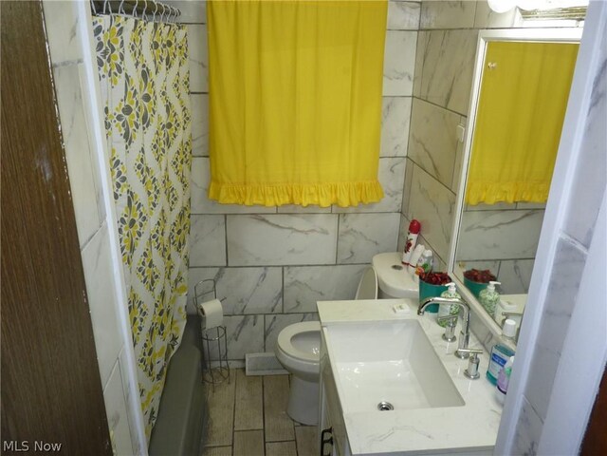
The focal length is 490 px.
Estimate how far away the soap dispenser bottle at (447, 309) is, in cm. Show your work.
Edges: (451, 282), (445, 327)
Physical span: about 17.6 cm
Apparent span = sqrt((451 - 445)^2 + (327 - 282)^2) = 45 px
Distance = focal length * physical span / apparent span = 490 * 17.6 / 45 = 191.6 cm
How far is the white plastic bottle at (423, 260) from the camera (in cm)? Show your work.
Edges: (427, 248), (422, 273)
Physical span: about 12.1 cm
Apparent span = sqrt((427 - 422)^2 + (273 - 248)^2) = 25 px
Distance = focal length * physical span / apparent span = 490 * 12.1 / 25 = 237.2 cm
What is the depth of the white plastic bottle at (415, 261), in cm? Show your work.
Edges: (421, 244), (411, 274)
Physical span: about 16.2 cm
Apparent span = sqrt((421 - 411)^2 + (274 - 244)^2) = 32 px
Distance = focal length * physical span / apparent span = 490 * 16.2 / 32 = 248.1 cm
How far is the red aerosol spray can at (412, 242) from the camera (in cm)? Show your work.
Edges: (416, 219), (405, 265)
Physical span: about 24.4 cm
Apparent span = sqrt((416 - 405)^2 + (265 - 219)^2) = 47 px
Distance = focal length * physical span / apparent span = 490 * 24.4 / 47 = 254.4 cm
